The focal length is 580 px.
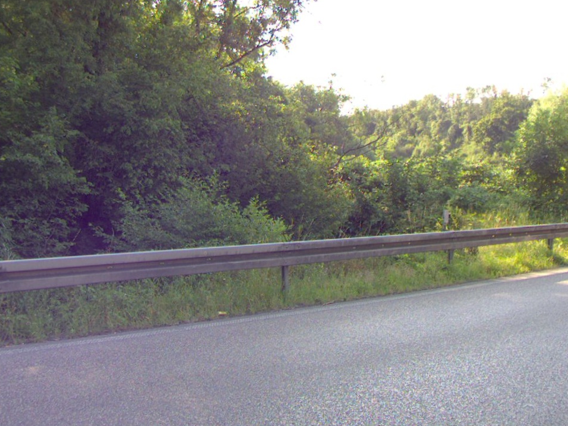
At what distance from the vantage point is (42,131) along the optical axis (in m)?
11.9

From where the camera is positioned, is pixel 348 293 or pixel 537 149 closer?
pixel 348 293

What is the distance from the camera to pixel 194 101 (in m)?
18.0

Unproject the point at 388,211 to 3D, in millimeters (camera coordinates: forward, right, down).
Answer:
(22903, 3825, -95)

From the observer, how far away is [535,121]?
65.2 feet

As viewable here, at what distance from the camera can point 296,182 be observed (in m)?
19.0

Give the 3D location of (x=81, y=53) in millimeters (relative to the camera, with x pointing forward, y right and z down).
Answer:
(14053, -5110, -3867)

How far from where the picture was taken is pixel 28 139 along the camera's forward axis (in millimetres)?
10977

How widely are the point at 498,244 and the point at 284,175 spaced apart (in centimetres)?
779

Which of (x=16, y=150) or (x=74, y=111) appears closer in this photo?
(x=16, y=150)

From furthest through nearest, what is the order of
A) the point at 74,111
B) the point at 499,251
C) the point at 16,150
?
the point at 74,111 > the point at 499,251 > the point at 16,150

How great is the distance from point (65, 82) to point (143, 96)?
196cm

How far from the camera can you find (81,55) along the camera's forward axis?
14.2 metres

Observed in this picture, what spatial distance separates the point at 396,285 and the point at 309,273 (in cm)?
132

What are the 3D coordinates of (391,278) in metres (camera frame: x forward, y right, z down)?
(9.54, 1.63, 0.97)

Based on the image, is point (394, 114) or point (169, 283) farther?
point (394, 114)

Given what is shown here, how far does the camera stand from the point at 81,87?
13.5m

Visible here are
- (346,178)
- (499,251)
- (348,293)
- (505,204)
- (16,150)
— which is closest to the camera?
(348,293)

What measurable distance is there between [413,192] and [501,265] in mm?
11820

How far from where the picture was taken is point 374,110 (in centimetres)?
2570

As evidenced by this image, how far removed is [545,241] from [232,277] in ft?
27.8

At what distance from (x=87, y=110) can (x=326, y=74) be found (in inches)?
542

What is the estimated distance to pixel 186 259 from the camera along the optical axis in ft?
22.9
